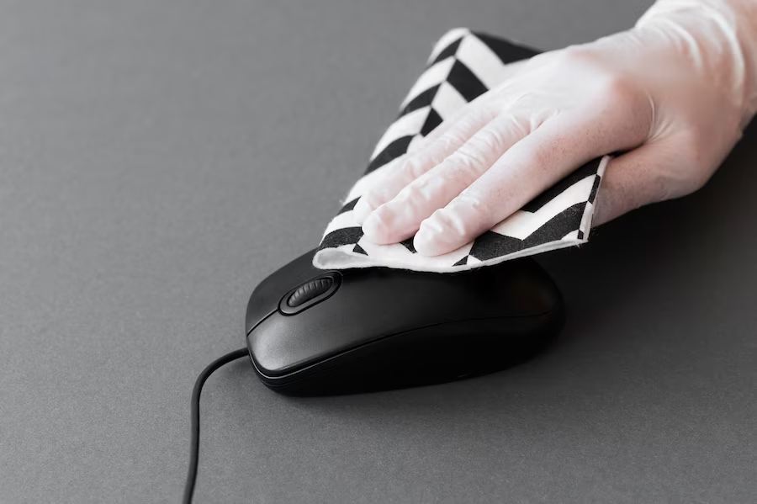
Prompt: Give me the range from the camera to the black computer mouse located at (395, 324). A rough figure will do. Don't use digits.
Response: thirty-nine centimetres

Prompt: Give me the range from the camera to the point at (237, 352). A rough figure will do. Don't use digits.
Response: forty-two centimetres

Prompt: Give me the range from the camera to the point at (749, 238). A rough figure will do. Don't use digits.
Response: forty-six centimetres

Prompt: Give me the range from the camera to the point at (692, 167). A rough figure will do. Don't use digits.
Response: forty-five centimetres

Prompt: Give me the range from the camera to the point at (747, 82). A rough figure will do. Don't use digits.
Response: forty-seven centimetres

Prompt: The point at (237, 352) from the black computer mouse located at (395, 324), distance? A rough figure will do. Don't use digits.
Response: six centimetres

